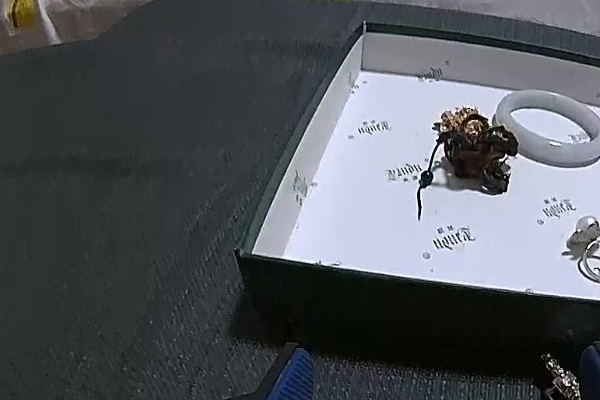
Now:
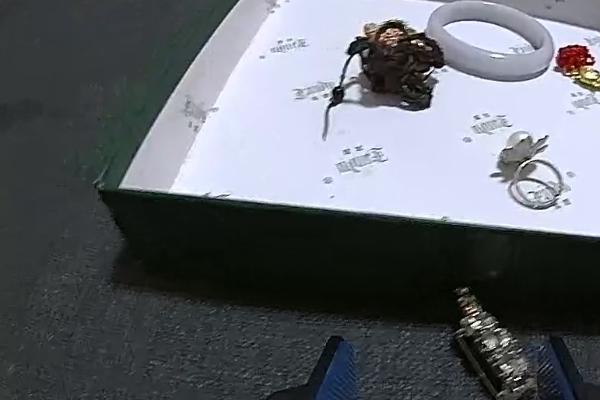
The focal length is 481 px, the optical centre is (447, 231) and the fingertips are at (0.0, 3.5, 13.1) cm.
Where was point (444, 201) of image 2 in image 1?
[525, 274]
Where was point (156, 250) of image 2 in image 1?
[280, 310]
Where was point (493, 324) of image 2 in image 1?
[573, 382]
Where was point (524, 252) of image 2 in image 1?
[593, 319]
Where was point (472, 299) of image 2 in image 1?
[556, 362]
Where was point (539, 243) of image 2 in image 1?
out of view
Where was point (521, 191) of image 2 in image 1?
[588, 267]
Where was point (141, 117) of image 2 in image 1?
[265, 193]
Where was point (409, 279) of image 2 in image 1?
[499, 340]
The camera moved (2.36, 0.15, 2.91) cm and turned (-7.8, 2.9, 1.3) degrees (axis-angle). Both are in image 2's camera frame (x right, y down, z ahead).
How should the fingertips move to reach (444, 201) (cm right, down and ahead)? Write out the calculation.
In image 1: (525, 274)
Lens distortion: small
Without the rotation = (525, 274) rotated by (7.8, -2.9, -1.3) degrees = (500, 207)
Shift in x = 500 - 444 = 56 px
Pixels from centre = 500 - 447 = 53 px
Depth = (focal length * move right - pixels from centre * move ahead) / shift = (481 * 2.36 - 53 * 2.91) / 56 = (1135.16 - 154.23) / 56 = 980.93 / 56 = 17.5 cm
Right of the camera = (x - centre x) * depth / focal length = (444 - 447) * 17.5 / 481 = -0.1 cm
Down from the camera = (y - centre y) * depth / focal length = (201 - 231) * 17.5 / 481 = -1.1 cm
From the fingertips = (right, down, depth) - fingertips = (-0.1, -1.1, 17.5) - (0.0, 3.5, 13.1) = (-0.1, -4.6, 4.4) cm
Between the fingers? no
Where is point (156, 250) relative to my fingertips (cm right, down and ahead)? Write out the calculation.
In image 1: (280, 310)
Lens distortion: too large to triangulate
Depth by eye: about 12.7 cm
Right of the camera: about -8.8 cm
Down from the camera: about 0.6 cm
From the fingertips = (right, down, depth) - fingertips = (-8.8, 0.6, 12.7) - (0.0, 3.5, 13.1) = (-8.8, -2.9, -0.4) cm
Between the fingers? no
